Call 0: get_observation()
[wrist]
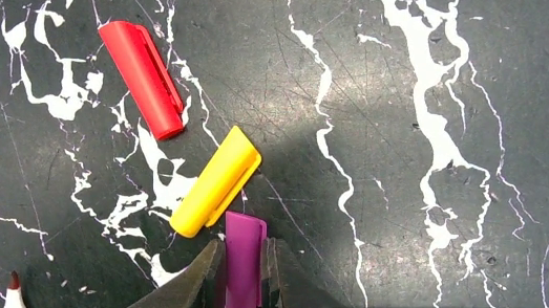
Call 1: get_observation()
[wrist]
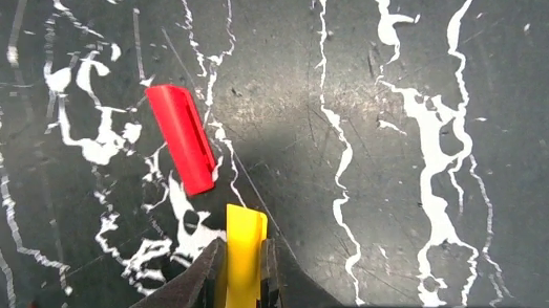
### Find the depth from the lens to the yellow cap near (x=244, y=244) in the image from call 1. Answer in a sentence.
The depth at the yellow cap near (x=244, y=244) in the image from call 1 is 5.7 inches.

